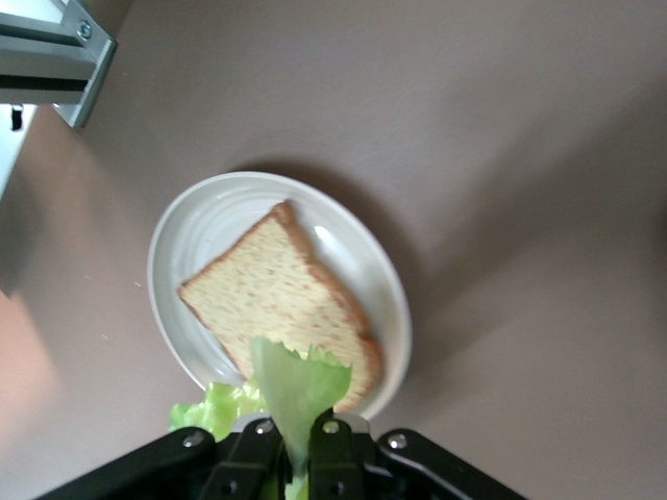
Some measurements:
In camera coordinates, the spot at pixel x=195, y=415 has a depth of 17.9cm.
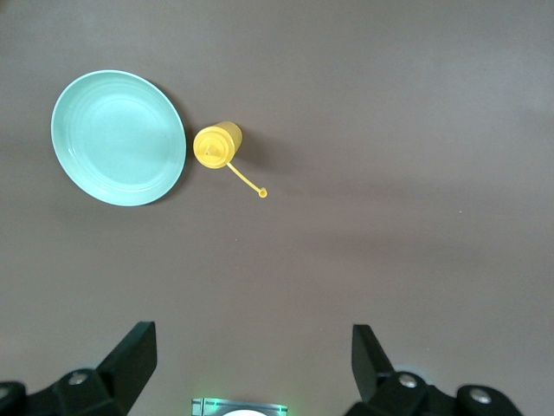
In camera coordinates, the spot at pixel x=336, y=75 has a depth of 49.2cm.
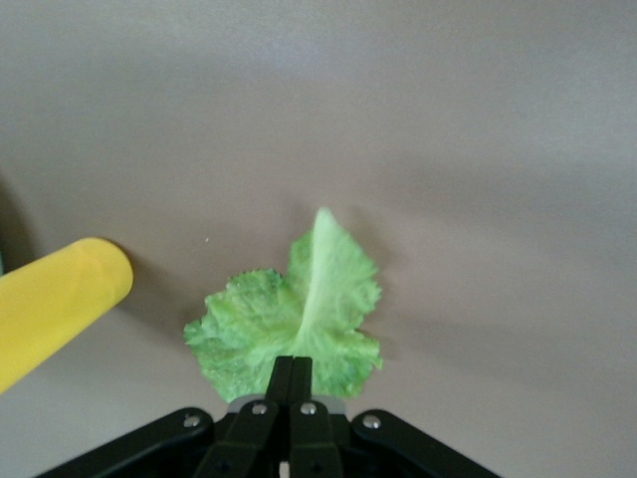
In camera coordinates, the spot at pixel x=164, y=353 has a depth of 27.9cm.
